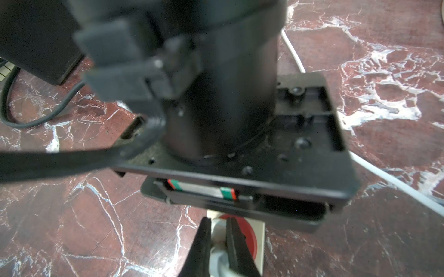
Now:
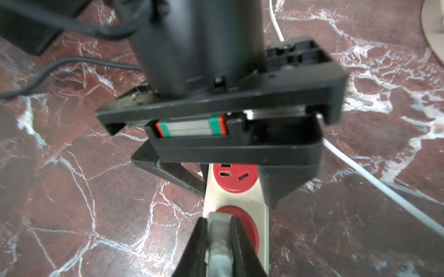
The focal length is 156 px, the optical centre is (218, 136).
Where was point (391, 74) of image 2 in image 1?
[416, 78]
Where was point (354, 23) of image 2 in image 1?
[369, 28]
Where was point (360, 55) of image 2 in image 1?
[379, 60]
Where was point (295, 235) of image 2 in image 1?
[329, 255]
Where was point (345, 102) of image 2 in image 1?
[368, 111]
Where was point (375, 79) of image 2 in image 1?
[398, 84]
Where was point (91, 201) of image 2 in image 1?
[119, 226]
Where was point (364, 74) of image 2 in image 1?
[386, 80]
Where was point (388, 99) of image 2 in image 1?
[415, 105]
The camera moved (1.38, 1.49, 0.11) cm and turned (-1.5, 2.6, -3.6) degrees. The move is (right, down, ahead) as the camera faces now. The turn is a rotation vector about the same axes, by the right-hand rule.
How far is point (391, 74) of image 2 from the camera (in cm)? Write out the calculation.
In image 1: (416, 78)
Lens distortion: small
Without the rotation = (416, 78) rotated by (1.5, -2.6, 3.6) degrees = (403, 88)
Parallax in y = 88 − 74 = 14 px
Pixels from centre = 88 − 136 = -48 px
Depth = (focal length × move down − pixels from centre × move ahead) / parallax = (156 × 1.49 − (-48) × 0.11) / 14 = (232.44 − (-5.28)) / 14 = 237.72 / 14 = 17.0 cm
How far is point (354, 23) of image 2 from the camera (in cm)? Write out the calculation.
In image 1: (369, 28)
Lens distortion: small, but non-square pixels can throw off triangulation
Depth ≈ 19.4 cm
